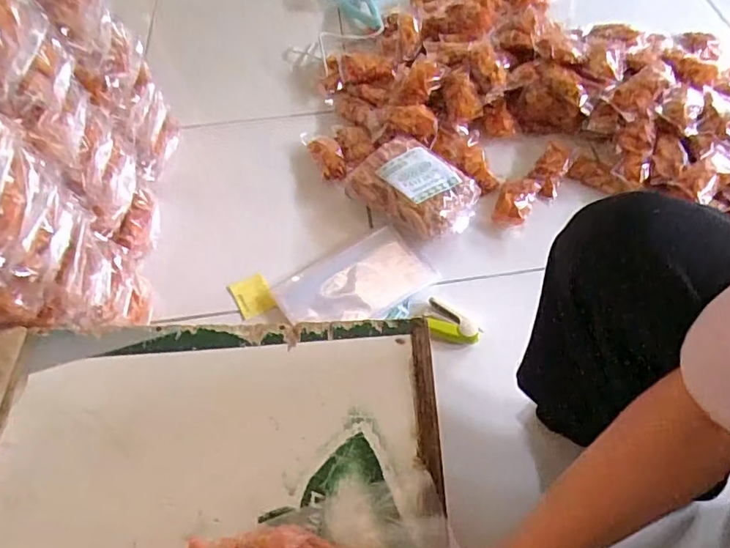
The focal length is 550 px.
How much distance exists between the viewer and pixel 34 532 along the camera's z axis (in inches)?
18.44

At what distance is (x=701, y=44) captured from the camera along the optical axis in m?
0.958

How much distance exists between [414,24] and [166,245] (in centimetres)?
63.0

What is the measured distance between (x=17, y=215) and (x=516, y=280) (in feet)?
1.951

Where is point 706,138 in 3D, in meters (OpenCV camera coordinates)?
(0.541, -0.215, 0.821)

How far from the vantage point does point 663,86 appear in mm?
864

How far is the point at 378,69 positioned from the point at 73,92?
0.533m

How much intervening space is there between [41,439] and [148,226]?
409mm

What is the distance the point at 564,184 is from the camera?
2.798 ft

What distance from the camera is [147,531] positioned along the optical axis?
46.6 centimetres

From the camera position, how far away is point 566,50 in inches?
36.83

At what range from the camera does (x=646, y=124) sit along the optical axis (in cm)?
82.8

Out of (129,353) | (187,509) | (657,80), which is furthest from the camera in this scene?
(657,80)

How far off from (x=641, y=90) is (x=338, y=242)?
0.544 metres

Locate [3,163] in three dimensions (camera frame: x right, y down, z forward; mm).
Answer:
(-307, -95, 493)

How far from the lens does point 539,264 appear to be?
784 mm

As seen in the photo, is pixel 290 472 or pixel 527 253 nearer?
pixel 290 472

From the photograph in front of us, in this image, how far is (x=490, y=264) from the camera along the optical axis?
79.0 cm

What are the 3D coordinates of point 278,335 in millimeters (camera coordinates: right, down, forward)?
(-86, 62, 562)

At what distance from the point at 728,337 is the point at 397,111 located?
0.710 meters

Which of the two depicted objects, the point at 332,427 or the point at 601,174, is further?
the point at 601,174

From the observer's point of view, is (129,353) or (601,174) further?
(601,174)

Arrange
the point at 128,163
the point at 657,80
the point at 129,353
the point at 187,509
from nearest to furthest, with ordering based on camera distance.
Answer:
1. the point at 187,509
2. the point at 129,353
3. the point at 128,163
4. the point at 657,80
